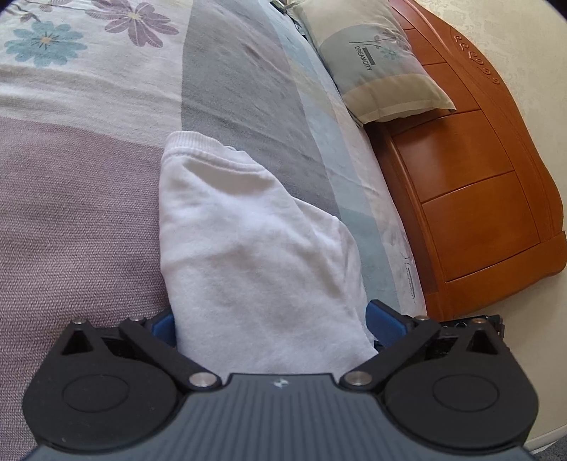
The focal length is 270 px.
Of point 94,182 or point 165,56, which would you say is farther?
point 165,56

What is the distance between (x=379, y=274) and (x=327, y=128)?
287 mm

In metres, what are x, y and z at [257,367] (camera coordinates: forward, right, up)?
(0.121, -0.012, -0.064)

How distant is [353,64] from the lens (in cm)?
67.4

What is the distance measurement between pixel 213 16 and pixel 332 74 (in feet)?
1.90

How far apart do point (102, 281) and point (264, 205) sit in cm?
11.1

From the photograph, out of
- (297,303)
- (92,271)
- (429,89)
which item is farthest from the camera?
(429,89)

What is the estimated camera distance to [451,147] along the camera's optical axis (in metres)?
0.71

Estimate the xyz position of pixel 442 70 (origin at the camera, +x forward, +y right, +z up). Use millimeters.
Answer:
(742, 643, 671)

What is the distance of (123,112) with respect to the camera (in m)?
0.14

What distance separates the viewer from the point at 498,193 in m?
0.62

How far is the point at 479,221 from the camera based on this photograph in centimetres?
64.4

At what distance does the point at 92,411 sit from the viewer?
0.04 m

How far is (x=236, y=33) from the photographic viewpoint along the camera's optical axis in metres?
0.32

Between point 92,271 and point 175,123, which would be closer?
point 92,271

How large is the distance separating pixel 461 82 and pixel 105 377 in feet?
3.90

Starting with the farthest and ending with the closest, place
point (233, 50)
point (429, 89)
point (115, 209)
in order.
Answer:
point (429, 89) → point (233, 50) → point (115, 209)

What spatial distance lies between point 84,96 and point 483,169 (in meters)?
0.96

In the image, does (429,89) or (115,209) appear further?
(429,89)

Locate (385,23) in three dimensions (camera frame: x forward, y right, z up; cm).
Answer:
(63.4, 36.8, 75.5)

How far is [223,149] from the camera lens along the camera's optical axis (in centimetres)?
16.1

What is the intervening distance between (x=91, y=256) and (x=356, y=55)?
876 mm

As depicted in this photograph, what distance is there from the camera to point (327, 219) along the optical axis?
0.23 meters
